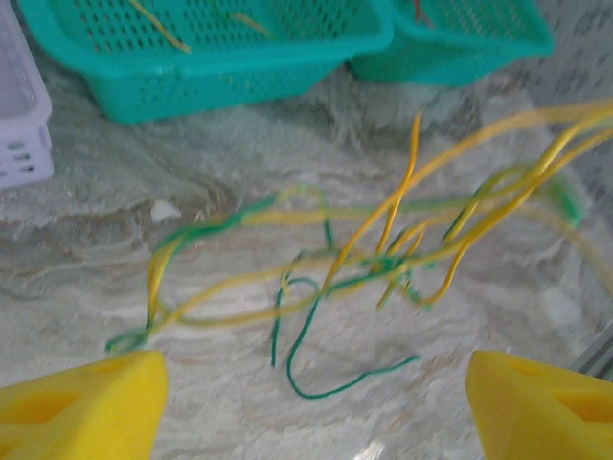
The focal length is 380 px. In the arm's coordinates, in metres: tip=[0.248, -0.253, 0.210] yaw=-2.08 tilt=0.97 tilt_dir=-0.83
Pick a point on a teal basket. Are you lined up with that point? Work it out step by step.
Teal basket: pixel (226, 61)
Spot straight below the gripper: (197, 397)
Error right in the picture ~ -0.024 m (measured in the arm's xy plane; from this camera angle, the point appears right of the landing spot)
Error up in the picture ~ 0.185 m
Picture right, in the arm's axes = (cos(yaw), sin(yaw)) = (cos(-2.08), sin(-2.08)) = (-0.487, -0.873)
Picture up, in the arm's axes = (-sin(yaw), cos(yaw)) = (0.873, -0.487)
Move = error right * picture right + error up * picture up = -0.024 * (-0.487, -0.873) + 0.185 * (0.873, -0.487) = (0.173, -0.069) m
Target = tip + move = (0.248, -0.253) + (0.173, -0.069) = (0.421, -0.322) m
Distance to move = sqrt(0.173**2 + (-0.069)**2) = 0.186 m
Lined up (within 0.02 m)? 0.186 >= 0.02, so no
